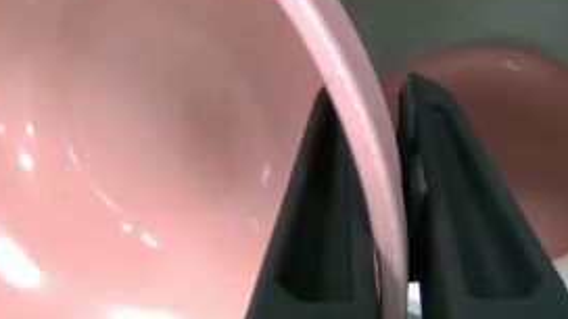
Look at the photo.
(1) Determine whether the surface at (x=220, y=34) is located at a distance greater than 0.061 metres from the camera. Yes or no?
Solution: Yes
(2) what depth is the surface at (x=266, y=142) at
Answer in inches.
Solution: ~6.1 inches
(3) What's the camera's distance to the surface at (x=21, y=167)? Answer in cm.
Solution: ~17.5 centimetres
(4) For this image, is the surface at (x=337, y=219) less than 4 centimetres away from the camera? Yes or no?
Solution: No
